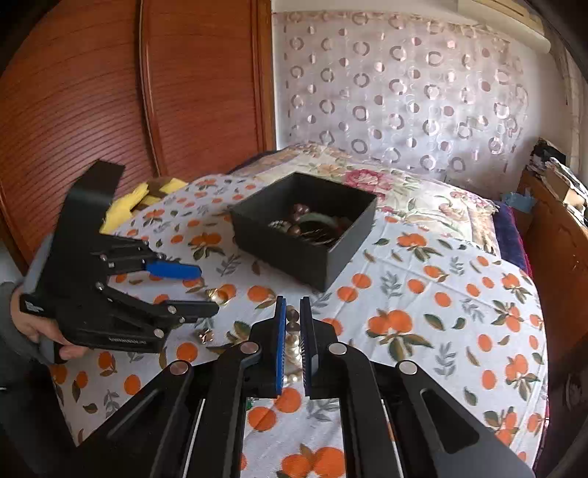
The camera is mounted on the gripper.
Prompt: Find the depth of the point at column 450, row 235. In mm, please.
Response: around 715 mm

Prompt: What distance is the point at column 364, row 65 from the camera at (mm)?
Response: around 1397 mm

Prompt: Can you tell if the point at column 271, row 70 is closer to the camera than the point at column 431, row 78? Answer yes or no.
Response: no

